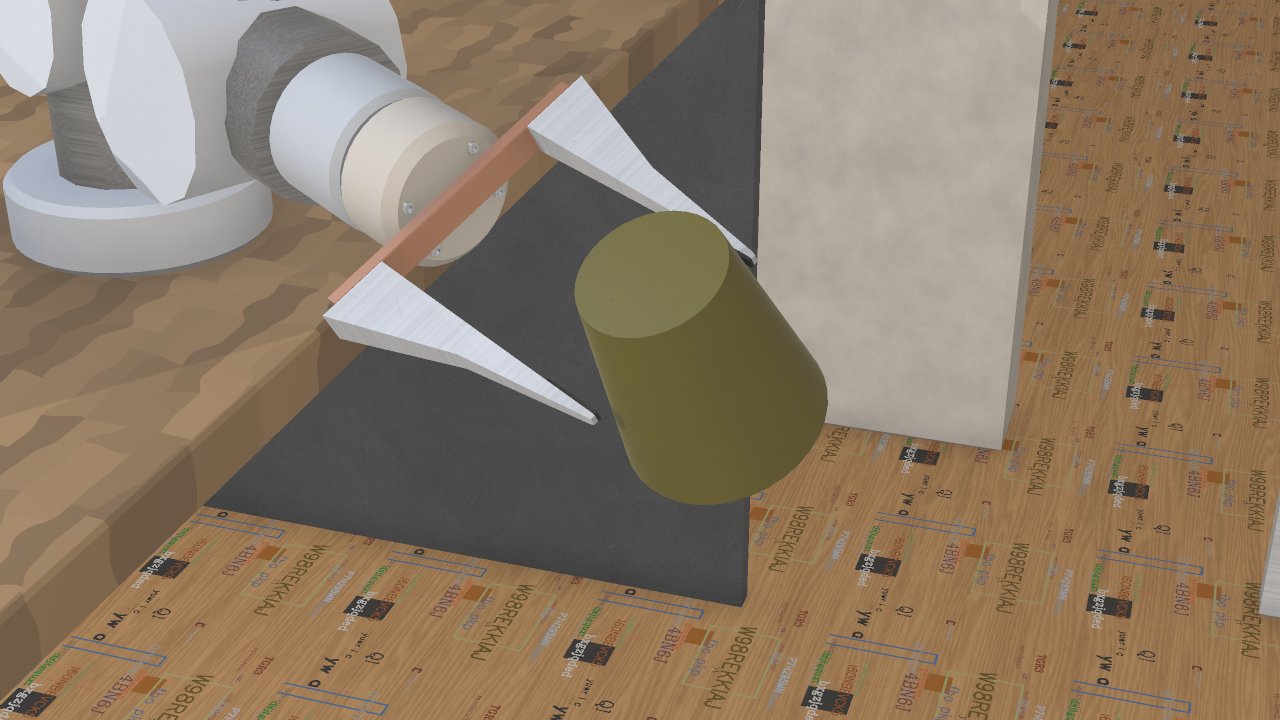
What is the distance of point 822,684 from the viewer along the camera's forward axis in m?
1.559

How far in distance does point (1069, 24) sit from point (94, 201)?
2.778 meters

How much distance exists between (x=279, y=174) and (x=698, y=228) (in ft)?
0.758

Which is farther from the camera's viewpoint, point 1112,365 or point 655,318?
point 1112,365

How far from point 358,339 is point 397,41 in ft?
0.574

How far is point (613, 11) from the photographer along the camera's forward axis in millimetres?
1213

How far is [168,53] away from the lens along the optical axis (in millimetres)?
706

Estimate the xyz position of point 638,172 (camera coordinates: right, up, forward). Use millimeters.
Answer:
(-1, 68, 638)

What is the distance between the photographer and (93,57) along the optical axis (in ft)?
2.493

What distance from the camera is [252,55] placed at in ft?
2.327

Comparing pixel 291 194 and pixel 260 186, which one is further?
pixel 260 186

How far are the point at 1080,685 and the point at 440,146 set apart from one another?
1.077 metres

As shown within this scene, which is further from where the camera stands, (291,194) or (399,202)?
(291,194)

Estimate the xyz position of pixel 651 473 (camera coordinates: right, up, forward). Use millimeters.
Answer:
(4, -38, 595)

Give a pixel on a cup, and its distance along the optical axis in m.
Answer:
[697, 361], 0.549 m

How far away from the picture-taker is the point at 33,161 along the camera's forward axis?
2.836ft

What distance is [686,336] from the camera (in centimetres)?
54.2

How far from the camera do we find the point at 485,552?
173.2 cm
